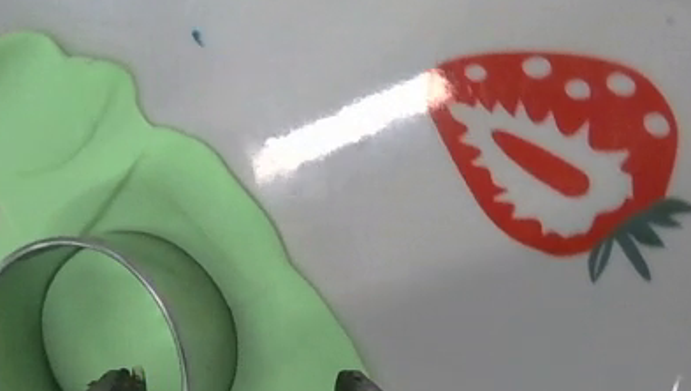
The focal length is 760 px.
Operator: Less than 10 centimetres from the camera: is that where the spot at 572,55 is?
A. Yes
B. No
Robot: B
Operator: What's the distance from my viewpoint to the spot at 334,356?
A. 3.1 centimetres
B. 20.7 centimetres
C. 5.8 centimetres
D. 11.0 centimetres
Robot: B
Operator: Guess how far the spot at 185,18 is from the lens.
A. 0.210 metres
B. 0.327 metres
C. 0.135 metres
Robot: A
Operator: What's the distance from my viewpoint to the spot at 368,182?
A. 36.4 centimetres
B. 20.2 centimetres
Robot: B
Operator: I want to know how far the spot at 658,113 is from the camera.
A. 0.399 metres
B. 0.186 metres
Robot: B
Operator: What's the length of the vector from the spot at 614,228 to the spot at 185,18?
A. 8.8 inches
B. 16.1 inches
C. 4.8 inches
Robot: C
